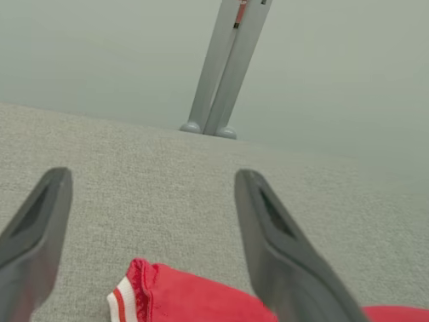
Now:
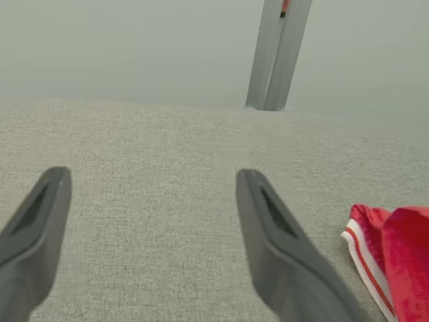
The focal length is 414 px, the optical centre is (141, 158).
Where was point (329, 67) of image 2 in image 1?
[273, 90]
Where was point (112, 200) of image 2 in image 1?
hidden
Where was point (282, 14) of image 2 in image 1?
[235, 26]
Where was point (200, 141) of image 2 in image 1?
[139, 172]
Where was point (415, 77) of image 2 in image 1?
[352, 108]
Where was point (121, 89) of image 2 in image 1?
[58, 89]
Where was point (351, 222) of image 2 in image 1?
hidden
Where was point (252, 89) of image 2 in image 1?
[195, 103]
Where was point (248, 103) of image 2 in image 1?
[190, 117]
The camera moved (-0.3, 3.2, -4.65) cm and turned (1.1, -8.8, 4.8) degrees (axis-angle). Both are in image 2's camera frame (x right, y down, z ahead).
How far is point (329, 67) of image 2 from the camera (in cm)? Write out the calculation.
Match in image 1: (273, 90)
Lens distortion: small
Corrected for the turn = (273, 90) rotated by (-1.1, 8.8, -4.8) degrees = (340, 80)
Disparity in y = 80 - 67 = 13 px
Pixels from centre = 80 - 158 = -78 px
Depth = (focal length * move down - pixels from centre * move ahead) / disparity = (414 * 3.2 - (-78) * (-4.65)) / 13 = (1324.8 - 362.7) / 13 = 962.1 / 13 = 74.0 cm
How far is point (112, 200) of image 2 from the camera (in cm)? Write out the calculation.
Match in image 1: hidden, so can't triangulate
Depth ~ 30.6 cm
